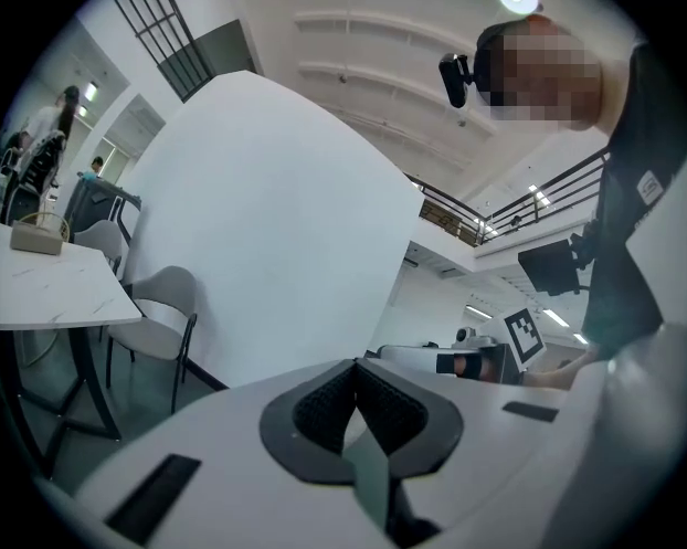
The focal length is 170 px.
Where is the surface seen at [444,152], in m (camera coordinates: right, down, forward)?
(2.902, -3.560, 3.755)

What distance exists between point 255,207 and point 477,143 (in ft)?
17.549

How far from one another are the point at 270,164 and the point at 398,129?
469.9 cm

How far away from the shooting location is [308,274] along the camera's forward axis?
3.518 feet

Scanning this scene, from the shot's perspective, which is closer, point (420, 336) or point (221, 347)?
point (221, 347)

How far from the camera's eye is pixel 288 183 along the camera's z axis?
114.9 cm

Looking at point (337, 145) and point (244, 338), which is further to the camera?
point (337, 145)

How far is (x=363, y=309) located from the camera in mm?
1051

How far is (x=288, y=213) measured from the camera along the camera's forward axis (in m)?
1.121

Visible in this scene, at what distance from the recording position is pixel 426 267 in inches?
153.44

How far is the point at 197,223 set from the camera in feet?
3.657

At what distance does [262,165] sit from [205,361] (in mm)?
1623

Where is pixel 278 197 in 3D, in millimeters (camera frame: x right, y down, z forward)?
(-481, -573, 1136)

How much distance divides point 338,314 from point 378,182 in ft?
3.277

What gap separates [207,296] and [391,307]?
11.542ft

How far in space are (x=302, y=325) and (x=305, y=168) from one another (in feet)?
3.813

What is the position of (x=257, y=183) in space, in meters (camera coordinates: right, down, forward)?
(-0.679, -0.715, 1.152)

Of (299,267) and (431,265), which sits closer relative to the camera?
(299,267)

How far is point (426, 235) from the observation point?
2768 millimetres

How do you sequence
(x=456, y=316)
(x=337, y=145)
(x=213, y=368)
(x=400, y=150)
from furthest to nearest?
(x=400, y=150), (x=456, y=316), (x=337, y=145), (x=213, y=368)

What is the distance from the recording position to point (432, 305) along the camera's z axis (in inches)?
149.83

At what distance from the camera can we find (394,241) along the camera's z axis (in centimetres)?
110.5

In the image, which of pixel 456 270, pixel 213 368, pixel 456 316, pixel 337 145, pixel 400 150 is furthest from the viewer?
pixel 400 150
